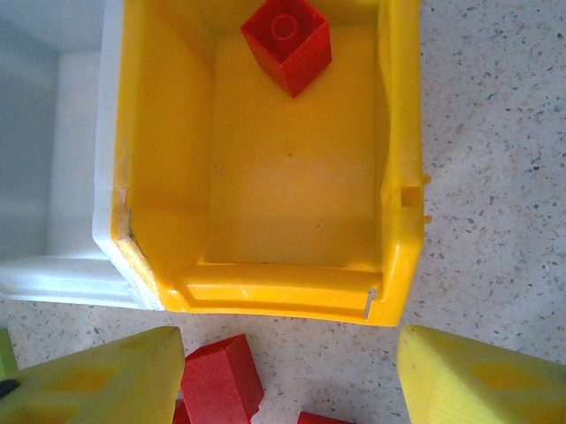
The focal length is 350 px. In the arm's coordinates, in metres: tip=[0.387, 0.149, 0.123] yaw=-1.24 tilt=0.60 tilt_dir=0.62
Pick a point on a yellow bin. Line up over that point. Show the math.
Yellow bin: pixel (402, 132)
Spot straight below the gripper: (318, 304)
Offset right in the image ≈ 0.036 m
Offset up in the image ≈ 0.067 m
Image right, in the arm's axes = (cos(yaw), sin(yaw)) = (cos(-1.24), sin(-1.24)) = (0.325, -0.946)
Image up, in the arm's axes = (-sin(yaw), cos(yaw)) = (0.946, 0.325)
Move = offset right × image right + offset up × image up = 0.036 × (0.325, -0.946) + 0.067 × (0.946, 0.325) = (0.075, -0.012) m
Goal = tip + move = (0.387, 0.149) + (0.075, -0.012) = (0.462, 0.137) m
Distance to move = √(0.075² + (-0.012)²) = 0.076 m
Lined up to begin with (within 0.02 m)? 0.076 ≥ 0.02, so no
